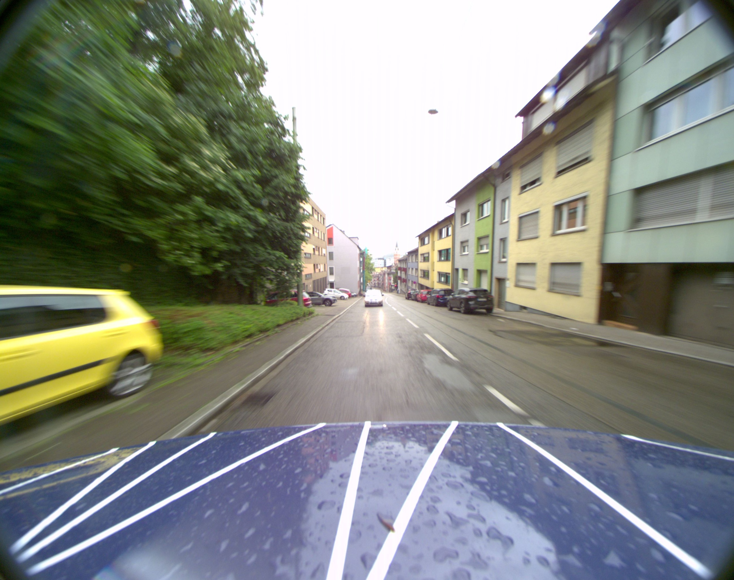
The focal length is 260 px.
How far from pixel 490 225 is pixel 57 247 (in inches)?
830

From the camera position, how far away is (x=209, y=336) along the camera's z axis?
19.6 ft

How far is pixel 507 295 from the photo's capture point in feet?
54.8

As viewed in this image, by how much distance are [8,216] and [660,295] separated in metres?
16.0

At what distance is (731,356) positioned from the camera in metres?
6.44

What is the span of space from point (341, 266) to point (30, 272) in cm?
5058

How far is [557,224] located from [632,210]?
148 inches

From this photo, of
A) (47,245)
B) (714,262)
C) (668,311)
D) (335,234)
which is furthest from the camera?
(335,234)

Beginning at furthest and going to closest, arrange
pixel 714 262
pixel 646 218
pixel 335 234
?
1. pixel 335 234
2. pixel 646 218
3. pixel 714 262

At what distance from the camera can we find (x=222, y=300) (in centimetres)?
1104

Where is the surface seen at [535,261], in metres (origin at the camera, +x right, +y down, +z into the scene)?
(9.02, -1.68, 13.88)

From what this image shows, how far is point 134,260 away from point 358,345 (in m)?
6.51

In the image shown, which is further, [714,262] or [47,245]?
[714,262]

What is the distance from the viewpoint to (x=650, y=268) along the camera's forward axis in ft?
26.6

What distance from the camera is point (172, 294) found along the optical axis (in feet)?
26.5

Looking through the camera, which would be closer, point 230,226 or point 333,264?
point 230,226

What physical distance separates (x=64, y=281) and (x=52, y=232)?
47.1 inches

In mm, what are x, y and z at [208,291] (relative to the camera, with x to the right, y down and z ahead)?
(-5444, -58, 8797)

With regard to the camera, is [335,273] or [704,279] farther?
[335,273]

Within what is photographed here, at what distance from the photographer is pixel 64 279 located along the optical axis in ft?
17.6

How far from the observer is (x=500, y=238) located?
17631 mm

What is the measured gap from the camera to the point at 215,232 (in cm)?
837

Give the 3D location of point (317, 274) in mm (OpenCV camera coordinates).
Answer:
(-7613, -2683, 38627)
